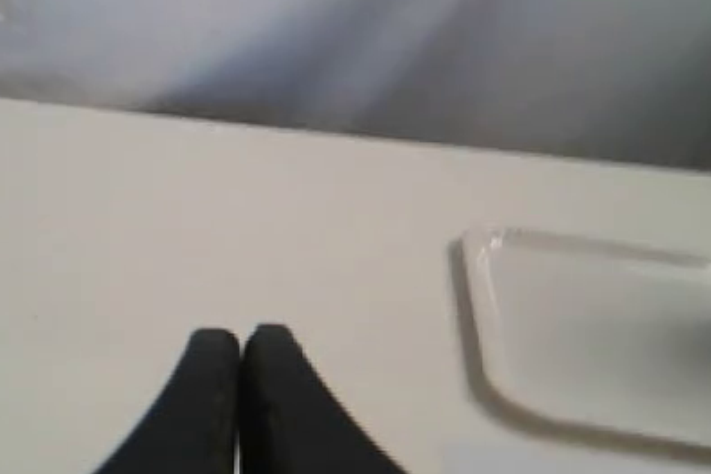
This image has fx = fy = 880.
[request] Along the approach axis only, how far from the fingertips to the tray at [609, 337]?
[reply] 33.8 centimetres
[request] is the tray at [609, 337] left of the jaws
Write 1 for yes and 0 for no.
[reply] 0
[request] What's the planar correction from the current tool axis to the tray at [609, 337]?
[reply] right by 20.7 centimetres and down by 18.1 centimetres
